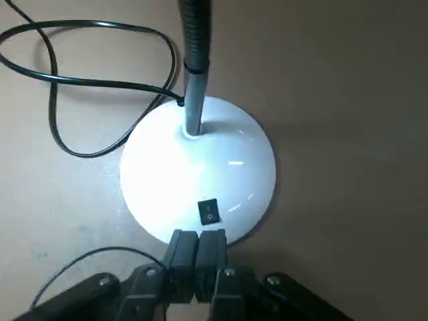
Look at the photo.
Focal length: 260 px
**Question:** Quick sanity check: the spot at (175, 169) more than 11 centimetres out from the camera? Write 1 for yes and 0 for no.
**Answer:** 1

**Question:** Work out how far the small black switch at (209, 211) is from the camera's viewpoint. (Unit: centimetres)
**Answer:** 21.0 centimetres

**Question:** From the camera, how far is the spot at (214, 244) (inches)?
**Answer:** 5.0 inches

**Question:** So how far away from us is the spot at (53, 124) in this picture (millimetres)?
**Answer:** 235 millimetres

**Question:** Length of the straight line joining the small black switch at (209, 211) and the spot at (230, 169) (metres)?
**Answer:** 0.042 metres

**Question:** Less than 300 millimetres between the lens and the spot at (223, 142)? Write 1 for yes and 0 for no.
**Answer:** 1

